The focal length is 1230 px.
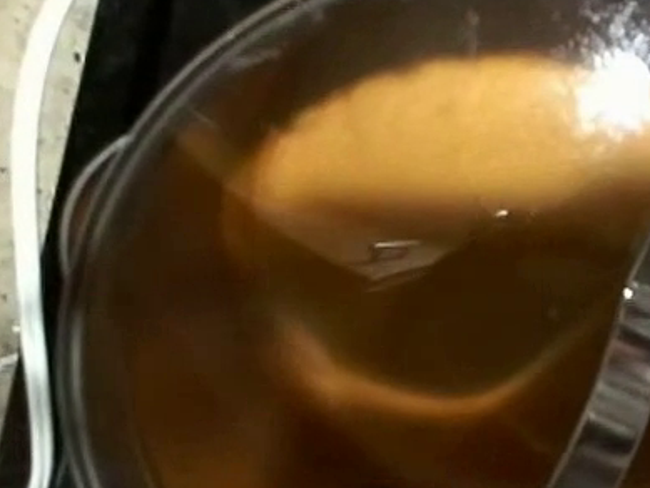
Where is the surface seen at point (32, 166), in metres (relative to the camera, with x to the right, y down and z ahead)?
(-0.085, -0.022, 0.383)

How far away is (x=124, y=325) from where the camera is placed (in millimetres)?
300

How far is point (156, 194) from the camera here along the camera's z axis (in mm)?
278

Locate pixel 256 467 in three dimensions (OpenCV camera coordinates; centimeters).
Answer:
(-1.9, 6.3, 34.5)

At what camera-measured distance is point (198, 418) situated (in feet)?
1.084

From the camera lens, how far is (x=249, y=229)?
30.9cm

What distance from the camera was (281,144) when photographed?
11.28 inches

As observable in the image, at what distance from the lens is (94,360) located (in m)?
0.296

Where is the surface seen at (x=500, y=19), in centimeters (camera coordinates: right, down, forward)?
(3.6, -4.6, 25.5)

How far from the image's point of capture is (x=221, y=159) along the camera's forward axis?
282 mm

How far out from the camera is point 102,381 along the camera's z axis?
0.992 ft

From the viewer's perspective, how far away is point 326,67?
0.872ft
